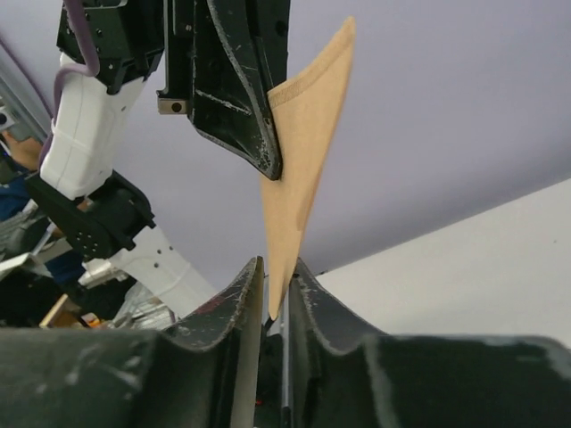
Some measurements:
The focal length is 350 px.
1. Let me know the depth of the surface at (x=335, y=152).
726 millimeters
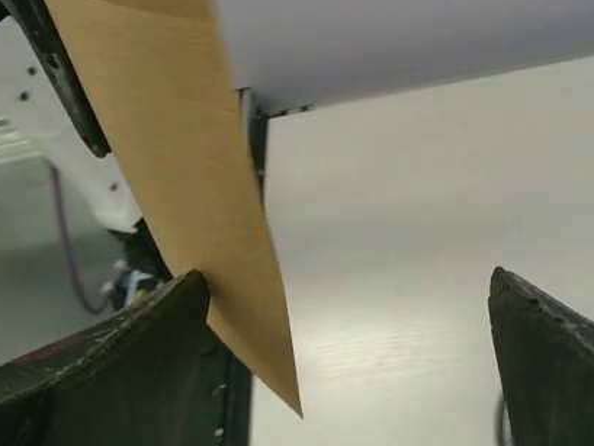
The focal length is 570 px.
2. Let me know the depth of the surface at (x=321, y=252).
639 millimeters
